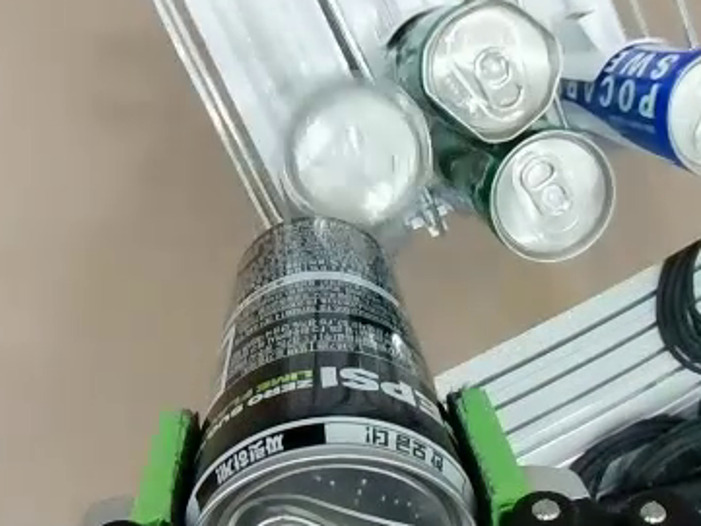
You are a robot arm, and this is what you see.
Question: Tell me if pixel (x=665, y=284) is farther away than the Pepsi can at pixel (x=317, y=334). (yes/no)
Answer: Yes.

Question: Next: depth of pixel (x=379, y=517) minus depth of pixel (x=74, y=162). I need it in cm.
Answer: -26.5 centimeters.

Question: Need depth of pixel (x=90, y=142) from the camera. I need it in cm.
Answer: 37.3 centimeters.

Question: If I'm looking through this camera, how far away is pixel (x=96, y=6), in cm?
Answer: 35.0 centimeters.

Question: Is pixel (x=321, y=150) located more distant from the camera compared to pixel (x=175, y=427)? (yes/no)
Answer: Yes.

